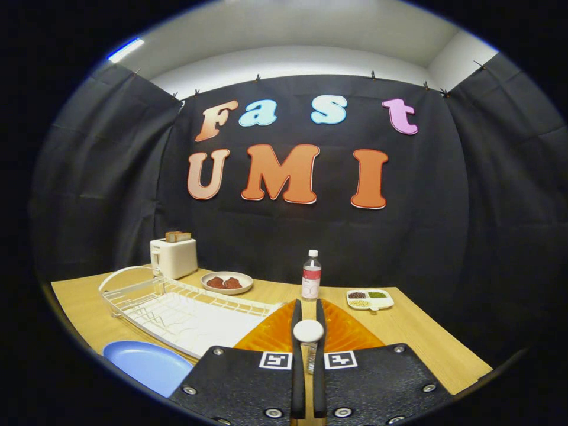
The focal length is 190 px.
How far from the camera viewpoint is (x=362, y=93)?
0.789m

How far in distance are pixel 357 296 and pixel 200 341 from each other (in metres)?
0.482

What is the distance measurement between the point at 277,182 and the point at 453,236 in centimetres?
84.0

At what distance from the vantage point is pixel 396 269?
2.235 feet

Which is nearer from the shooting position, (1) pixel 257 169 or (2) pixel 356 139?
(2) pixel 356 139

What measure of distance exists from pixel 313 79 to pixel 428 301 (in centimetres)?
147.3

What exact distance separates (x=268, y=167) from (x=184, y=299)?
70.2 cm

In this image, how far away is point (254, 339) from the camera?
81 millimetres

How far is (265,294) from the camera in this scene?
60.0 cm

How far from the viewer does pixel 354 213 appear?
75.4cm

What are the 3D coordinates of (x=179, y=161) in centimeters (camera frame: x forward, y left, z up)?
(107.0, 67.2, 37.8)

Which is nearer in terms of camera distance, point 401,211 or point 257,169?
point 401,211

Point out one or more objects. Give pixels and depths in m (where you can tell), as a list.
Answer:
- spoon (309, 332): 0.084 m
- orange basket (349, 332)
- table (426, 349)
- bottle (311, 275): 0.549 m
- blue plate (145, 364)
- divided tray (370, 299): 0.500 m

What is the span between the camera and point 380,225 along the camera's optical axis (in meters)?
0.720

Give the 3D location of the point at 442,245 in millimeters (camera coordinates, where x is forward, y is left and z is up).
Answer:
(611, -666, -155)

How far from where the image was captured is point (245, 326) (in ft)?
1.205

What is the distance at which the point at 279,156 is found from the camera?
86.6cm

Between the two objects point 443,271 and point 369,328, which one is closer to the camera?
point 369,328
